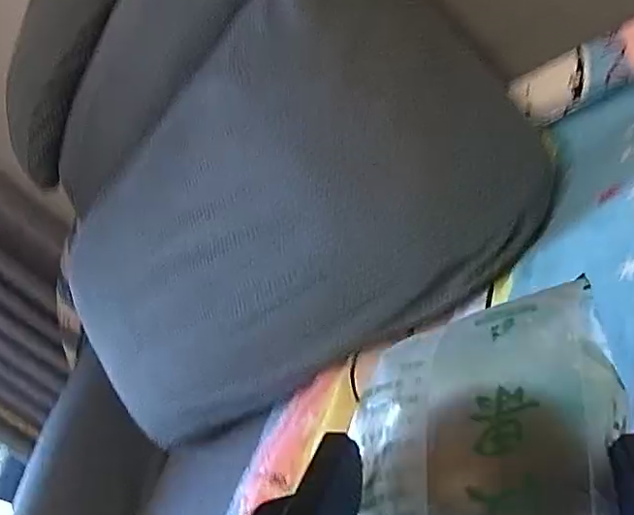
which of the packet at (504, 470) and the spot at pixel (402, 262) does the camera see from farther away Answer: the spot at pixel (402, 262)
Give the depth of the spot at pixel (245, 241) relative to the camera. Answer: about 54.9 centimetres
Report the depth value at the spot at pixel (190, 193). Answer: about 60.2 centimetres
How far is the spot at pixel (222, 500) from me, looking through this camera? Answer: about 66.3 centimetres
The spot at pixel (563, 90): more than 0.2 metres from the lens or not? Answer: yes
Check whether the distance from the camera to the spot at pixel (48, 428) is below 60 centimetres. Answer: no
